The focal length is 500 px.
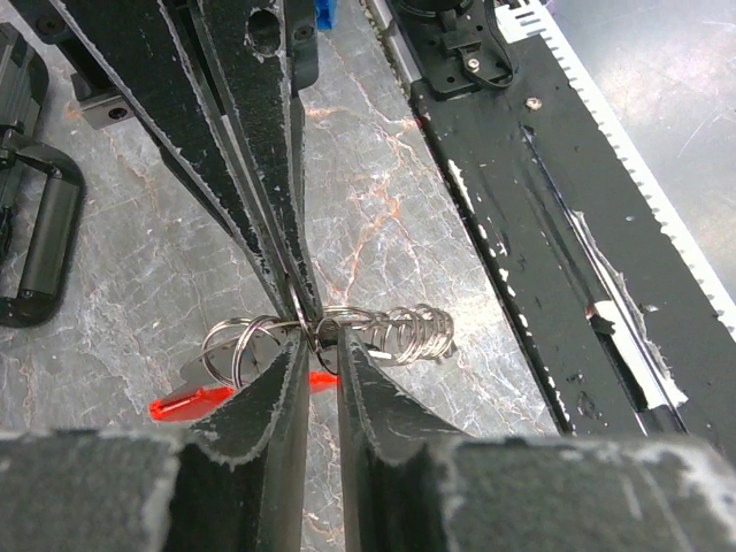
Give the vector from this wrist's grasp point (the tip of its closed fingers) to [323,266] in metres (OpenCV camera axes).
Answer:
(-0.017, -0.026, 0.197)

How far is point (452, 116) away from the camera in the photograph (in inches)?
15.17

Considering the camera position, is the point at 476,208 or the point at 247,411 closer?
the point at 247,411

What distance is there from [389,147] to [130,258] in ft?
0.683

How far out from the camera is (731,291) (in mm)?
331

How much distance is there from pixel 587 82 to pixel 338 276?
243 mm

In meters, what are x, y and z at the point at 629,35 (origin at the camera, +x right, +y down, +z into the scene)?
(0.205, -0.190, 0.406)

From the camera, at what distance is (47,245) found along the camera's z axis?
0.332 meters

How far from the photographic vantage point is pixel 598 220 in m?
0.349

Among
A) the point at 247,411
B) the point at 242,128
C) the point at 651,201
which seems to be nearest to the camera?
the point at 247,411

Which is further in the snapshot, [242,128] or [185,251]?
[185,251]

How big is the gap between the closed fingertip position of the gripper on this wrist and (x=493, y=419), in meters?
0.195

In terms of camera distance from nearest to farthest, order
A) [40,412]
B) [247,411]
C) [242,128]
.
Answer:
[247,411] < [242,128] < [40,412]

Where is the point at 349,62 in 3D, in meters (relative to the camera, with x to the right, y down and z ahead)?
(-0.016, -0.175, 0.408)

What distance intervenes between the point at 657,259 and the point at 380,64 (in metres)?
0.250

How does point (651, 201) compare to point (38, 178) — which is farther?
point (38, 178)

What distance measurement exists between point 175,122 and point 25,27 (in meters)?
0.468

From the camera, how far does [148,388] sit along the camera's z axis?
12.47 inches

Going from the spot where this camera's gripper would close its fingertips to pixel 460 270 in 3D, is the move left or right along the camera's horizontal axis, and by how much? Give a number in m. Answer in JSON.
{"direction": "right", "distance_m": 0.075}

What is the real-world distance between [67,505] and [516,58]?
0.432 m

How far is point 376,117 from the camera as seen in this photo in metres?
0.388

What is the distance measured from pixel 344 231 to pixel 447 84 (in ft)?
0.468

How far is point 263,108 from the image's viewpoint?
4.63 inches

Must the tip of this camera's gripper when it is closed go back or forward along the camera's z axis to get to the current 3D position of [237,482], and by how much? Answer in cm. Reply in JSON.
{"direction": "back", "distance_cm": 10.7}

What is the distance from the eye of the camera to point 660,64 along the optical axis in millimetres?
395

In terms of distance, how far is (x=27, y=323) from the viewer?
314mm

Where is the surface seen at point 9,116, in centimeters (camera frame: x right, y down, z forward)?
(-26.5, -11.8, 34.6)
